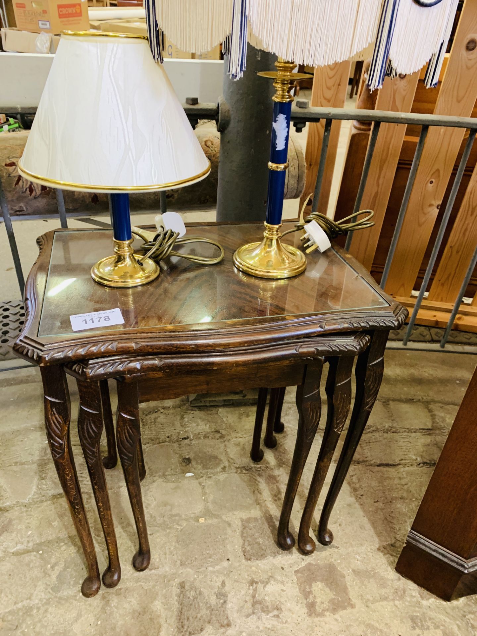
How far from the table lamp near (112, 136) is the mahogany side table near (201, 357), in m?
0.309 meters
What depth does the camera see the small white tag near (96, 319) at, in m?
0.828 meters
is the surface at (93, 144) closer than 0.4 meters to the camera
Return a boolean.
false
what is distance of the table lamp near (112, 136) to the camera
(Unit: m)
0.760 meters
